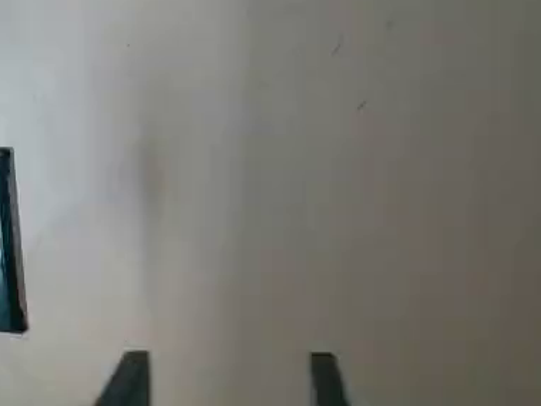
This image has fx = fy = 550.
Input: Compute the depth of pixel (171, 319) in camera coordinates. Give it in mm. Tell me briefly.
Output: The depth is 597 millimetres.
Input: Pixel (98, 42) — depth? Give it in mm. Tell me briefly.
Output: 508 millimetres, roughly.
Input: the depth at pixel (57, 124)? Give it in mm. Tell me briefly.
Output: That's 536 millimetres.
Input: I want to know how far pixel (247, 331) is from the camera. Give it in mm. Tell me briefly.
Output: Around 594 millimetres.
Input: Estimate depth: pixel (528, 319). Give it in mm. Tell me briefly.
Output: Somewhere near 567 millimetres.
Input: i need the depth for pixel (481, 161)
Give it in mm. Tell me briefly.
Output: Around 519 millimetres.
